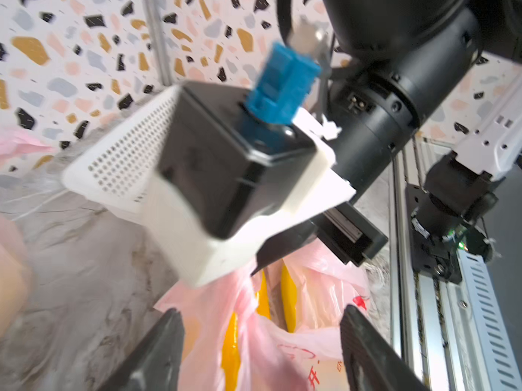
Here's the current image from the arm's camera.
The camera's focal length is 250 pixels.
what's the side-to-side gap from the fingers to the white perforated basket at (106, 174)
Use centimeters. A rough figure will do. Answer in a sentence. The arm's lateral step to align the jaws with the white perforated basket at (106, 174) is 26 centimeters to the left.
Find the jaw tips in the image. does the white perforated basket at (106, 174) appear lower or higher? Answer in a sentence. The white perforated basket at (106, 174) is higher in the image.
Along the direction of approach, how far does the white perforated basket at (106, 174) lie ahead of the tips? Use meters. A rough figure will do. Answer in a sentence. The along-axis distance from the fingertips to the white perforated basket at (106, 174) works out to 0.32 meters.
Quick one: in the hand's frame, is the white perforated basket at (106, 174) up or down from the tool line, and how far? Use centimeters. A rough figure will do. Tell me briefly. Move 10 centimeters down.
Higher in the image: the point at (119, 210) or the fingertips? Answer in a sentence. In the image, the point at (119, 210) appears higher than the fingertips.
